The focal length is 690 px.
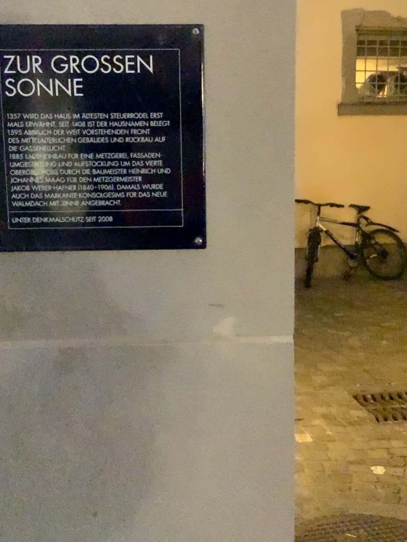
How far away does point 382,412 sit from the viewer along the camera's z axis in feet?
12.9

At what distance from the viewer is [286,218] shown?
2.89ft

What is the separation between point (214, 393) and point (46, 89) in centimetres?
45

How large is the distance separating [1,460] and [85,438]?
0.12m

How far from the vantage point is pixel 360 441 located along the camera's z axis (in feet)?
11.6

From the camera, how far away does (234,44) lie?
2.74 feet

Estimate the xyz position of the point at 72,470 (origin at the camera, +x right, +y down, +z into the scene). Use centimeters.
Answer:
(-17, 27, 94)

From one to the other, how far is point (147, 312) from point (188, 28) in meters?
0.36

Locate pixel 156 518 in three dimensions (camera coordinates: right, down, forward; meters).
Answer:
(-0.06, 0.33, 0.96)

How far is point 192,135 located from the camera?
2.80ft

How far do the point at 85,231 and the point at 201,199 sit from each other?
6.0 inches

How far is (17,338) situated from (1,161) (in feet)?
0.76

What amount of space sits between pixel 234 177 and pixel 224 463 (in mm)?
386

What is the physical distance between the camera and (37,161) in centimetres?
86

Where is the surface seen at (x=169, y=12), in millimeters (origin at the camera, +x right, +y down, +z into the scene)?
(-42, -317, 827)

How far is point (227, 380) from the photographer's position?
92cm

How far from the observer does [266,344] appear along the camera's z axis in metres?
0.91

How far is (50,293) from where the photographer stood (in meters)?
0.90
